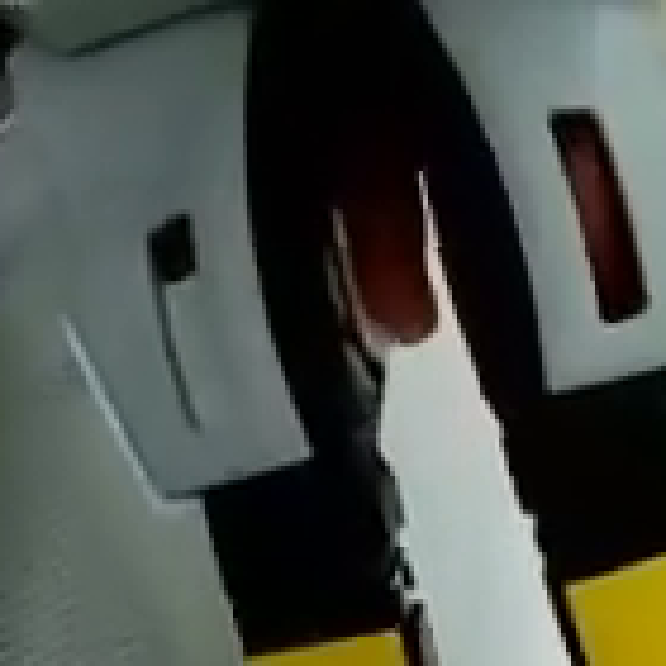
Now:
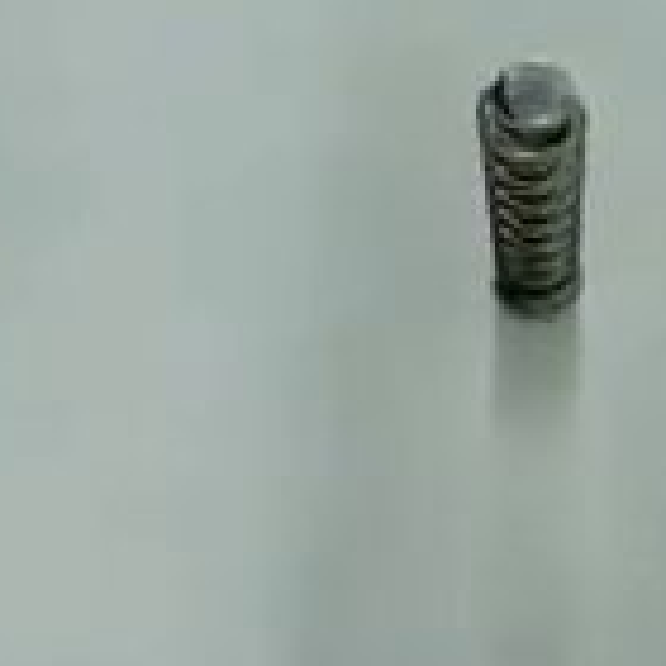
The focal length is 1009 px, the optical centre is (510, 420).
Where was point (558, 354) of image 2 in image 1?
out of view
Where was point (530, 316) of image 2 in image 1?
out of view
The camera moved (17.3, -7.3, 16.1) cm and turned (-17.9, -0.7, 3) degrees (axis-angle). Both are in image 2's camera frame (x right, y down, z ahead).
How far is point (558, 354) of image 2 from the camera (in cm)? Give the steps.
Same point in image 1: out of view, so can't triangulate
Estimated depth ≈ 18.5 cm
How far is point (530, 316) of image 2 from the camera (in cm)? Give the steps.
Same point in image 1: out of view, so can't triangulate
Estimated depth ≈ 18.8 cm
